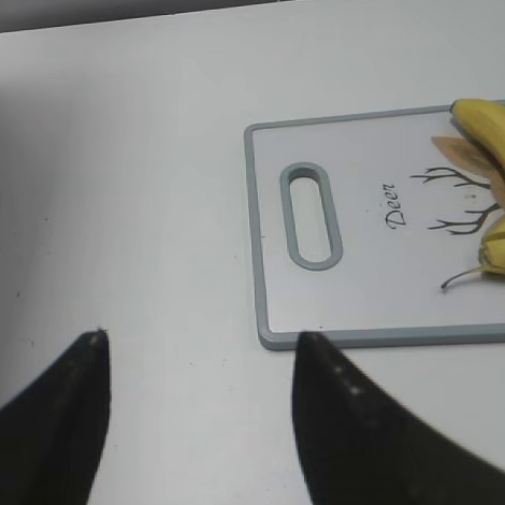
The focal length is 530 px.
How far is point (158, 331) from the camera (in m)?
0.376
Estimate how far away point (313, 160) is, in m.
0.455
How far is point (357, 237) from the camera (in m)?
0.397
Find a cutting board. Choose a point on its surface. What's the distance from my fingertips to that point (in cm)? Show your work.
Where the fingertips would meet: at (198, 368), depth ≈ 12.0 cm
Cutting board: at (404, 217), depth ≈ 40.3 cm
Ahead = object depth - fingertip depth = 40.3 - 12.0 = 28.3 cm
Right of the fingertips ≈ 16.1 cm
Down from the fingertips ≈ -4.0 cm
Total distance = √(ahead² + right² + down²) = √(28.3² + 16.1² + (-4.0)²) = 32.8 cm
